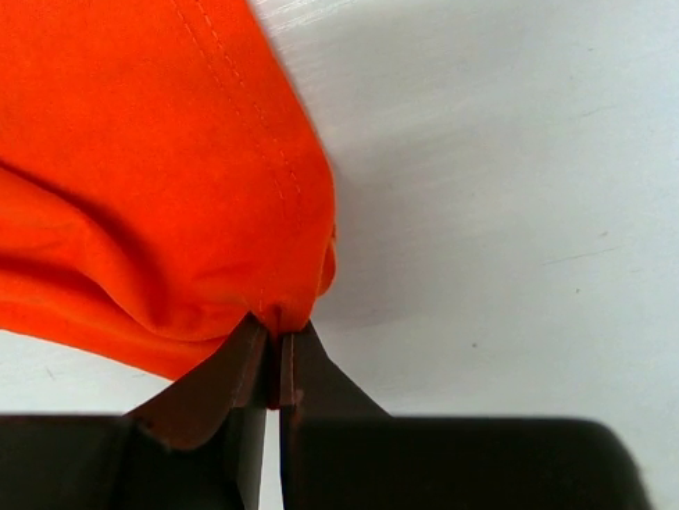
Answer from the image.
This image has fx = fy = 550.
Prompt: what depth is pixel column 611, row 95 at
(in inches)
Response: Maybe 6.5 inches.

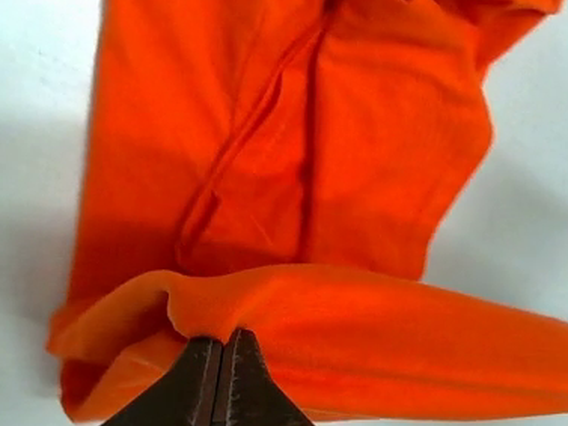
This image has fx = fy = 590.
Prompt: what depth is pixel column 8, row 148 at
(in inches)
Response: Maybe 8.8 inches.

